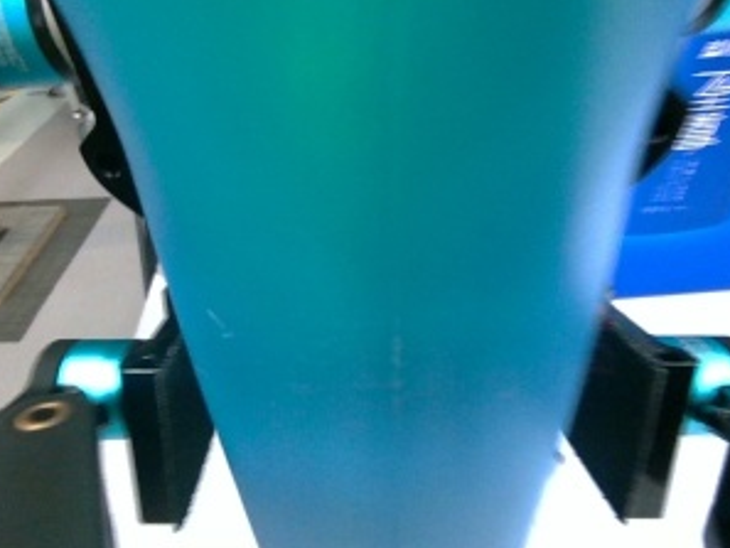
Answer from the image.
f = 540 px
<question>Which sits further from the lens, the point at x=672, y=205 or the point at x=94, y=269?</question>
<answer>point at x=94, y=269</answer>
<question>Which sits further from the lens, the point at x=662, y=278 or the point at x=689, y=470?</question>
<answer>point at x=662, y=278</answer>
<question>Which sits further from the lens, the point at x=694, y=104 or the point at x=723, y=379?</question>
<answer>point at x=694, y=104</answer>
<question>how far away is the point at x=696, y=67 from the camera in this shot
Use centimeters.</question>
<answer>21.2</answer>
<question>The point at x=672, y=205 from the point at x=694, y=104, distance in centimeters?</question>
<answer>5.0</answer>
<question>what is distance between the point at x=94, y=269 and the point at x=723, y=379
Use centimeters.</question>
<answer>162.7</answer>
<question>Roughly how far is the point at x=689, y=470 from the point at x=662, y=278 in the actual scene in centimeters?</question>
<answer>10.5</answer>
